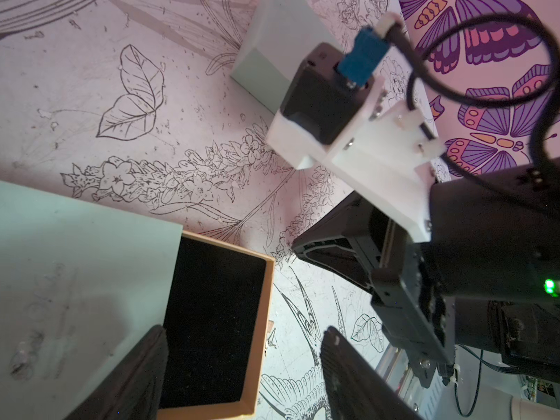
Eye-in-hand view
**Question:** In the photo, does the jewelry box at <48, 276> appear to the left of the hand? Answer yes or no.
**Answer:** Yes.

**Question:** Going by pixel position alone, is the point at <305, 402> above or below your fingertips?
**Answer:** Below.

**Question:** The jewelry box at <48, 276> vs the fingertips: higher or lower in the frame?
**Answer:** Higher.

